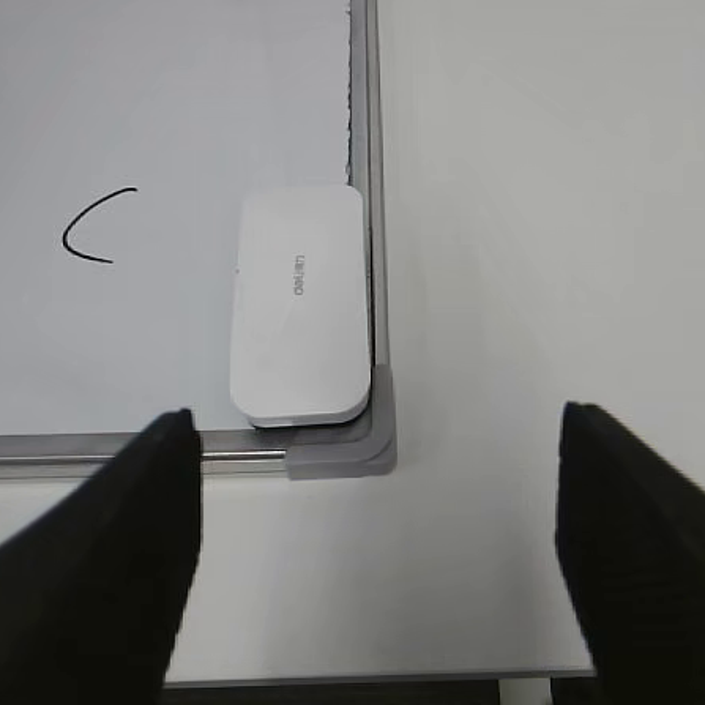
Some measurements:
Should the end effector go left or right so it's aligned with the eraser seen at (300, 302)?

Left.

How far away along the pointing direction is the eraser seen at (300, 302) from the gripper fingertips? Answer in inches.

Around 9.6 inches forward.

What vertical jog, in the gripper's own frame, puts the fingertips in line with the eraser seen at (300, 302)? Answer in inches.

It's 3.3 inches down.

